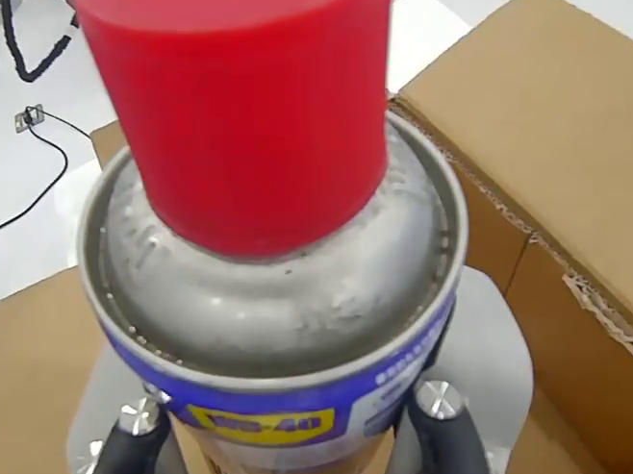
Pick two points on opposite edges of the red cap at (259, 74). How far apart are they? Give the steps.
Real span ~ 3.3 cm
Edges: (101, 74), (385, 74)
Span in the image = 385 - 101 = 284 px
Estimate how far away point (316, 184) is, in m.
0.058
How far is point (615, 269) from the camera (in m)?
0.237
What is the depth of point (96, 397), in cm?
9.8
